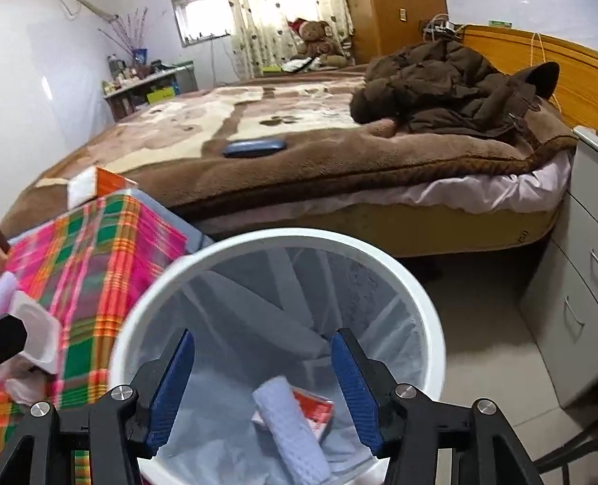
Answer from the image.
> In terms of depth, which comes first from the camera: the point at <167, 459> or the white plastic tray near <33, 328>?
point at <167, 459>
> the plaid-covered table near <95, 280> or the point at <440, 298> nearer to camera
plaid-covered table near <95, 280>
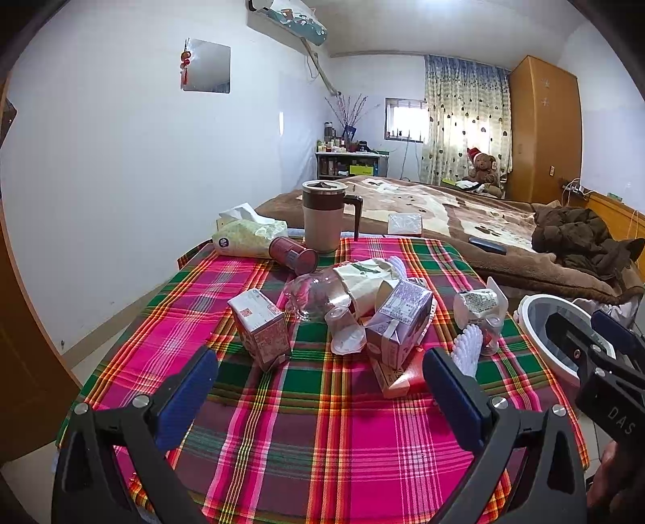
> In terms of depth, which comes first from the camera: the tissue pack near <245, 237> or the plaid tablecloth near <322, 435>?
plaid tablecloth
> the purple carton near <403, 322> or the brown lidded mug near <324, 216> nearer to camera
purple carton
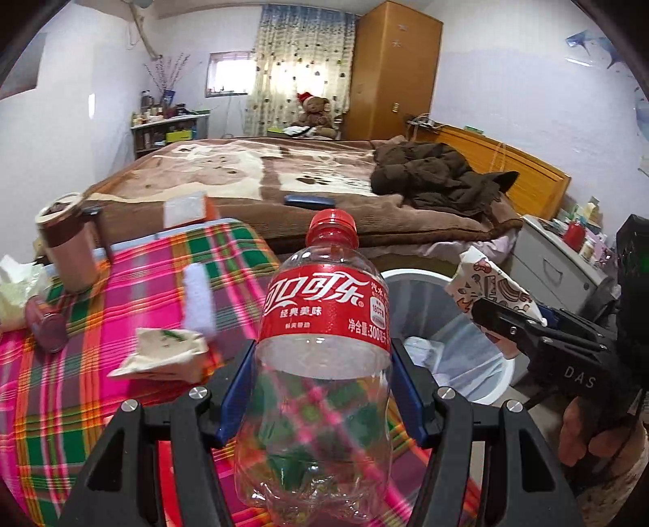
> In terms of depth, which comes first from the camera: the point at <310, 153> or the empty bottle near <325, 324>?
empty bottle near <325, 324>
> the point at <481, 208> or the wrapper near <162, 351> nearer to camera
wrapper near <162, 351>
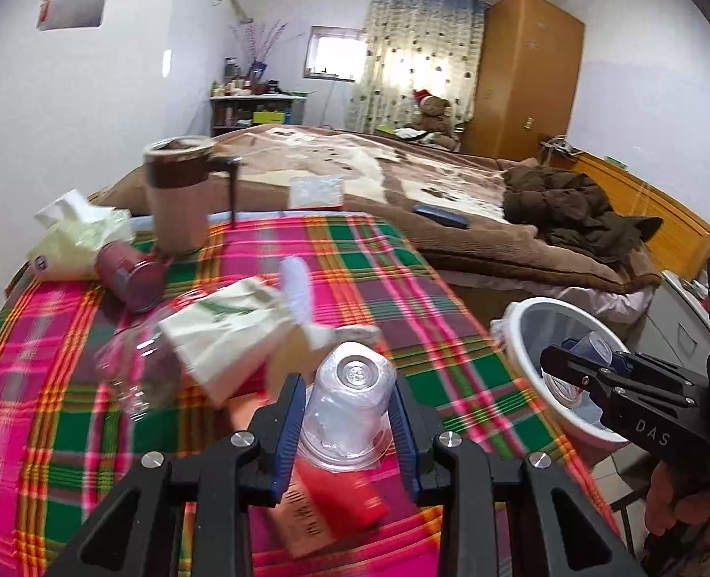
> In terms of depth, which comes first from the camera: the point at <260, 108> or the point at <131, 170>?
point at <131, 170>
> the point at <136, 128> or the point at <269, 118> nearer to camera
point at <136, 128>
